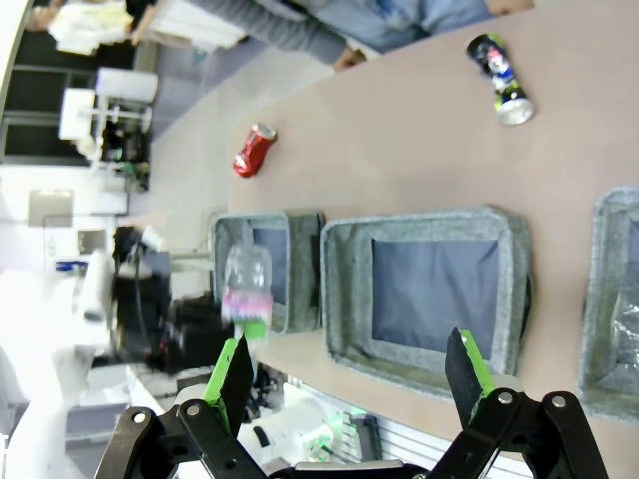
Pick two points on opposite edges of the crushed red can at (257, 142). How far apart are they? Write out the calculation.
Real span ≈ 13.0 cm
Opposite edges: (239, 175), (268, 125)
Apparent span = √((268 - 239)² + (175 - 125)²) = 58 px
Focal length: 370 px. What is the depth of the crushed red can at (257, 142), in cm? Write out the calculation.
Depth = focal length × real span / apparent span = 370 × 13.0 / 58 = 82.9 cm
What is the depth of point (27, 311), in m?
0.319
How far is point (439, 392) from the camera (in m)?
0.406
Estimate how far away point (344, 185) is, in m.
0.621
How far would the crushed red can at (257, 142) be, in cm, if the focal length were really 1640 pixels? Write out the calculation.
Depth = focal length × real span / apparent span = 1640 × 13.0 / 58 = 367.6 cm
